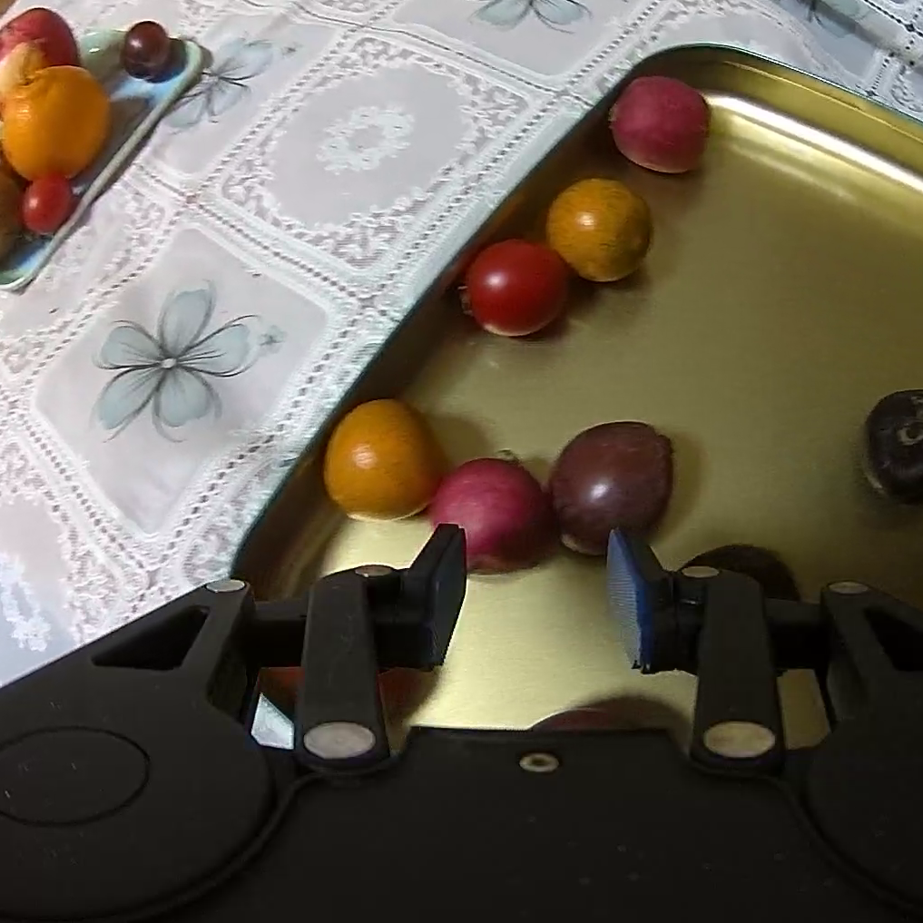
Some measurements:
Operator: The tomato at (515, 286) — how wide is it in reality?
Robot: 3.7 cm
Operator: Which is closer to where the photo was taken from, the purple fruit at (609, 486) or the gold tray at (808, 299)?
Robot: the purple fruit
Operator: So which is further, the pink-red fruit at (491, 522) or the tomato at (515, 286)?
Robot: the tomato
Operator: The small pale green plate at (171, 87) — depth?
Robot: 33.5 cm
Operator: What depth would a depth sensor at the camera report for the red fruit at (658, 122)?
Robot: 25.3 cm
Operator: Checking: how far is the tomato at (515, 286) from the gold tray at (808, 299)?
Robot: 11.3 cm
